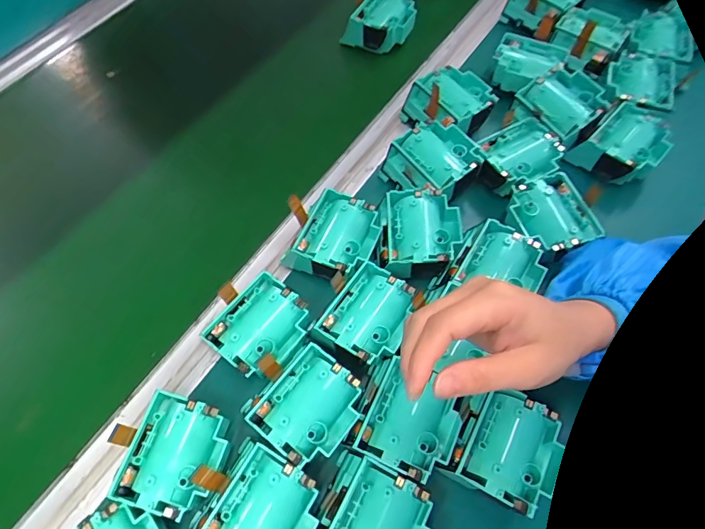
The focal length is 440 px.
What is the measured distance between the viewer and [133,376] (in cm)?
78.7

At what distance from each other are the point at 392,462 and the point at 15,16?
3.332 ft

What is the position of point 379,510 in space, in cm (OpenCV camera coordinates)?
(1.8, 16.4, 29.5)

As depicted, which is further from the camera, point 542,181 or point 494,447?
point 542,181

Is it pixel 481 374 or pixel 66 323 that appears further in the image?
pixel 66 323

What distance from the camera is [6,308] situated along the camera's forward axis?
2.305ft

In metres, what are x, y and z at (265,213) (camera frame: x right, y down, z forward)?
(-0.149, -0.088, 0.761)

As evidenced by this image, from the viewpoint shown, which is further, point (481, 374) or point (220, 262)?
point (220, 262)

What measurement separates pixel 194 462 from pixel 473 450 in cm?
19.5

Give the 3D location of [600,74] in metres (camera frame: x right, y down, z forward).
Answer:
(0.282, -0.216, 0.506)

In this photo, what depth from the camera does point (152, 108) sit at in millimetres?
641

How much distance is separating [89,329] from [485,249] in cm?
69.3

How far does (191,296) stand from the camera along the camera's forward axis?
2.676ft

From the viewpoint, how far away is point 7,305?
0.70 m

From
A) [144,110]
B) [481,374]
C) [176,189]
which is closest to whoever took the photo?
[481,374]

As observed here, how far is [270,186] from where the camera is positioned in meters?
0.73

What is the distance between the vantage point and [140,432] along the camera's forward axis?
0.32 metres

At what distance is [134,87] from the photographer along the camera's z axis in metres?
0.62

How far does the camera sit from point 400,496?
0.977 feet

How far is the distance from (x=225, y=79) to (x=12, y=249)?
443 mm

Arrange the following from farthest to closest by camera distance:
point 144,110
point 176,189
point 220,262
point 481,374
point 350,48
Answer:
point 220,262, point 176,189, point 144,110, point 350,48, point 481,374

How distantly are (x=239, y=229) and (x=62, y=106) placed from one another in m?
0.31

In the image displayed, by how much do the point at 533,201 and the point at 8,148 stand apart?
0.73m
